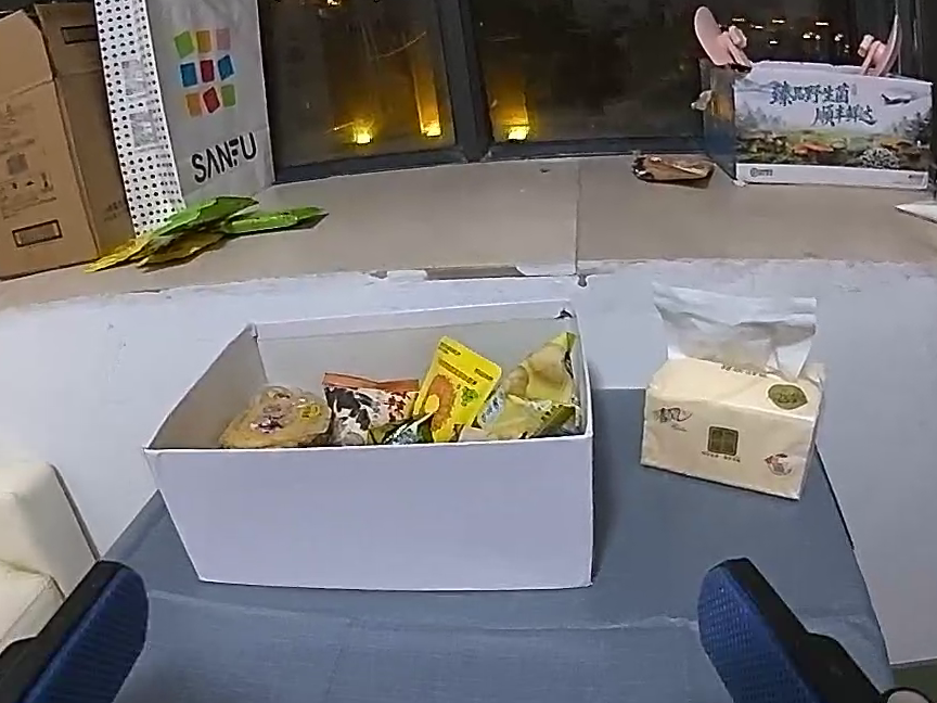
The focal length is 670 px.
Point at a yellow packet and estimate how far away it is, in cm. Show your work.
Pixel: (456, 386)
Edge pixels: (430, 424), (474, 352)
Apparent size = √((474 - 430)² + (424 - 352)²) = 84 px
Actual size ≈ 6.5 cm
Distance = focal length × actual size / apparent size = 670 × 6.5 / 84 = 51.8 cm
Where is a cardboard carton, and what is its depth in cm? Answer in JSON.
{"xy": [27, 103], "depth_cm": 77.6}
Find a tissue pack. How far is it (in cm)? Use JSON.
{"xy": [732, 426], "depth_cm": 44.4}
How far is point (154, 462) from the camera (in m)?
0.413
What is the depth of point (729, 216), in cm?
66.0
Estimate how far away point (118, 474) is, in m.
0.876
